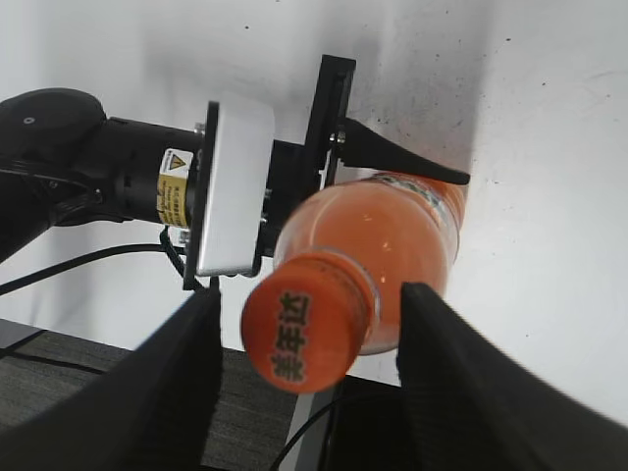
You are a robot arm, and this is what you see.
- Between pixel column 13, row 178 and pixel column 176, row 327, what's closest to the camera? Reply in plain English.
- Pretty sure it's pixel column 176, row 327.
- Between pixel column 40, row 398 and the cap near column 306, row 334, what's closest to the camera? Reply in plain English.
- Pretty sure it's the cap near column 306, row 334.
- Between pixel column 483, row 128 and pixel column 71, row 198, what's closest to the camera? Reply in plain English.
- Pretty sure it's pixel column 71, row 198.
